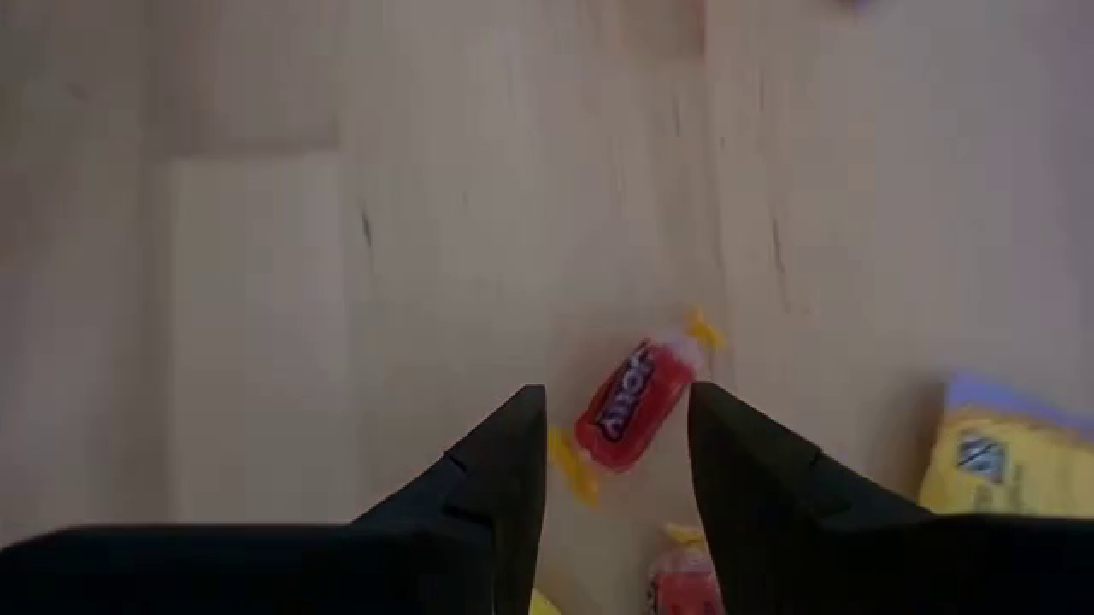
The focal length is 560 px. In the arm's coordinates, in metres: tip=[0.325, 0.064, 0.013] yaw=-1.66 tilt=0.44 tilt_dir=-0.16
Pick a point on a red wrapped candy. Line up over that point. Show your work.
Red wrapped candy: pixel (631, 407)
Where the gripper would land: (595, 398)
Gap right in the image ≈ 0.008 m
Gap up in the image ≈ -0.002 m
Image right, in the arm's axes = (cos(yaw), sin(yaw)) = (cos(-1.66), sin(-1.66)) = (-0.089, -0.996)
Image up, in the arm's axes = (-sin(yaw), cos(yaw)) = (0.996, -0.089)
Move = gap right · image right + gap up · image up = 0.008 · (-0.089, -0.996) + (-0.002) · (0.996, -0.089) = (-0.003, -0.008) m
Target = tip + move = (0.325, 0.064) + (-0.003, -0.008) = (0.322, 0.056) m
Distance to move = √((-0.003)² + (-0.008)²) = 0.009 m
Lined up to begin with (within 0.02 m)? 0.009 < 0.02, so yes
